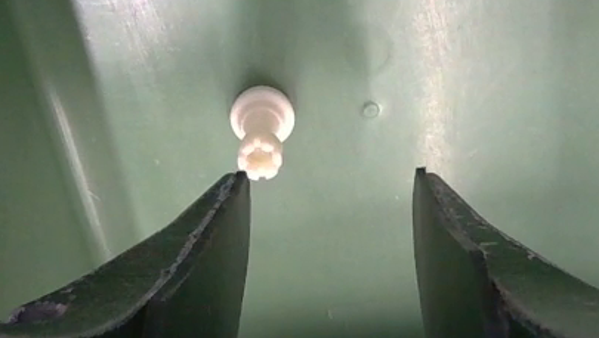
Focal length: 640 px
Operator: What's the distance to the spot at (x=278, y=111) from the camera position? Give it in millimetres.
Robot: 176 millimetres
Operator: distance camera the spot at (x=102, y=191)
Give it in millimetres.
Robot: 194 millimetres
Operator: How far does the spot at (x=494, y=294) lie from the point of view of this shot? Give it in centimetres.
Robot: 8.0 centimetres
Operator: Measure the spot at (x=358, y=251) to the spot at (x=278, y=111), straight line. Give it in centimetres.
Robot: 6.0 centimetres
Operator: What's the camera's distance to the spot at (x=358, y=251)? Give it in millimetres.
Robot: 210 millimetres
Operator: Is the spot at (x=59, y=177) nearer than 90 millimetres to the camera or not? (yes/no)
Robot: no
